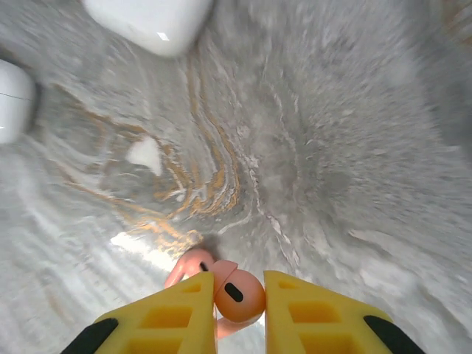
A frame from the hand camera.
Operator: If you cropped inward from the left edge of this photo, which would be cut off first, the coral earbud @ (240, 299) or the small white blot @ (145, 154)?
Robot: The small white blot
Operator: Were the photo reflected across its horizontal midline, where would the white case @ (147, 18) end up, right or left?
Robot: Left
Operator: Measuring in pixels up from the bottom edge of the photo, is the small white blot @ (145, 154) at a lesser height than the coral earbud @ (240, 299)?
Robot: No
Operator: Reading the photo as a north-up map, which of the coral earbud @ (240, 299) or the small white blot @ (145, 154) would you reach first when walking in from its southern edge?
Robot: The coral earbud
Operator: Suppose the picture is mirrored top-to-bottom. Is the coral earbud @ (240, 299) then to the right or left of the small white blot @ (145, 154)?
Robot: Right
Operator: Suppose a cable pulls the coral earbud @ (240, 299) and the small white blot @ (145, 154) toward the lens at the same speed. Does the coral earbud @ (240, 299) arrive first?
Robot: Yes
